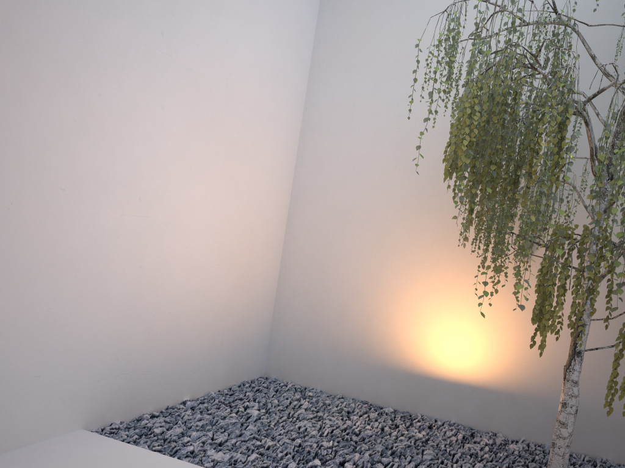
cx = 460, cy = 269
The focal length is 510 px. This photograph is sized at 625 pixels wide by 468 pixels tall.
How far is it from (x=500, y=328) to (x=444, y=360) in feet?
1.54

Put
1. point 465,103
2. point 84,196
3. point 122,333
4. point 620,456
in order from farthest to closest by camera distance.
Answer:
point 620,456 > point 122,333 > point 84,196 > point 465,103

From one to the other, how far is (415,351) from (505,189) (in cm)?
189

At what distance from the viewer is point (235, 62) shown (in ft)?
10.6

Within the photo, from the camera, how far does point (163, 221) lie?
2.91 m

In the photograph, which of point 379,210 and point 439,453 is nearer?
point 439,453

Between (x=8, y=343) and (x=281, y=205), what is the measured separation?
1.96 m

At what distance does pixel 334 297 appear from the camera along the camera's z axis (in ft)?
12.8

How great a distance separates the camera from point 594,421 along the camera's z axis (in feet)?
11.1

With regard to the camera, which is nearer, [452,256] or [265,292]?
[452,256]

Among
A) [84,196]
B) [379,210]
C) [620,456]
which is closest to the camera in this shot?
[84,196]

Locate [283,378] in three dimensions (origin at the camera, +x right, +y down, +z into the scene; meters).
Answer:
(-1.34, 0.86, 4.02)

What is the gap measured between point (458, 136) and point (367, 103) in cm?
207

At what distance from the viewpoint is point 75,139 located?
2.37 metres

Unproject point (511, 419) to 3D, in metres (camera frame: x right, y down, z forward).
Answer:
(0.39, 1.04, 3.53)

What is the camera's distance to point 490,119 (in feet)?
6.69

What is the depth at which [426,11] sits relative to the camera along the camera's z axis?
370cm

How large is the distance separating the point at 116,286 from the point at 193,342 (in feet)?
2.33

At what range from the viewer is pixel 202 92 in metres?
3.02

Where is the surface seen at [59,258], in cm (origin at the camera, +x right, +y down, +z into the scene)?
(-185, -5, 239)

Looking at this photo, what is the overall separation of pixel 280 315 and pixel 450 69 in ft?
7.83

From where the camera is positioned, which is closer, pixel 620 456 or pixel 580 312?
pixel 580 312

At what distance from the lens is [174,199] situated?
9.72ft
